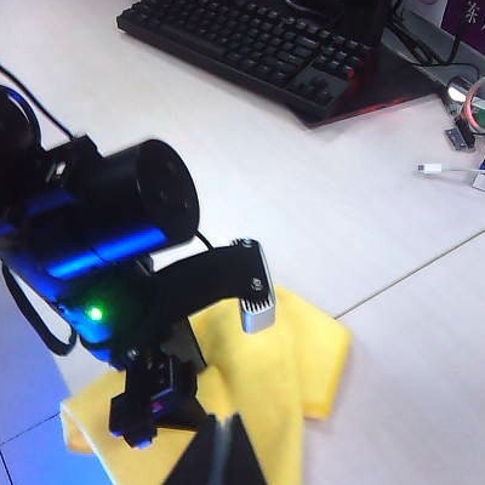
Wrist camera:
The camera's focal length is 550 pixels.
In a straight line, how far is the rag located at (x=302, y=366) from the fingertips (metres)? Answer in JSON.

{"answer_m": 0.369}

